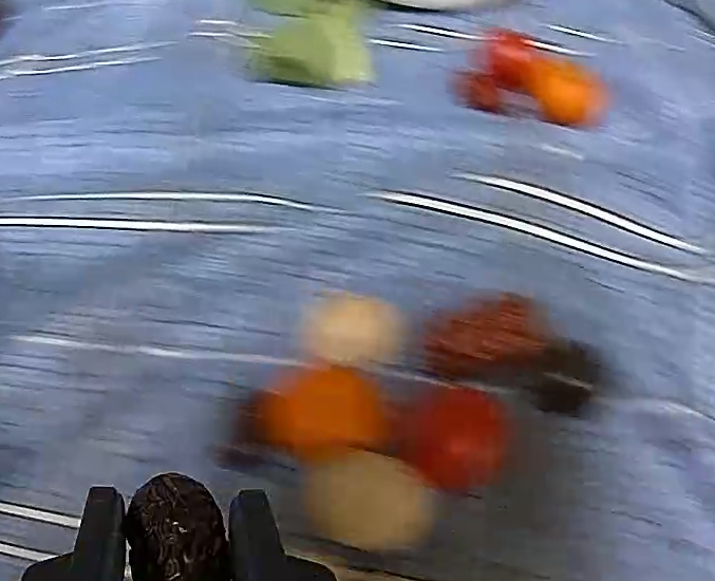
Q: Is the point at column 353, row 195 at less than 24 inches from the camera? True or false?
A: True.
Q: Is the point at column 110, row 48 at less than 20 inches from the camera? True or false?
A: True.
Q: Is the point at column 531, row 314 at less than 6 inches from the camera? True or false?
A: False.
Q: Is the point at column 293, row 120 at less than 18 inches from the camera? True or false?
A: True.
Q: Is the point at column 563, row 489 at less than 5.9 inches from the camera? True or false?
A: False.
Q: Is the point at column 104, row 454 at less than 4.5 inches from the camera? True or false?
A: False.
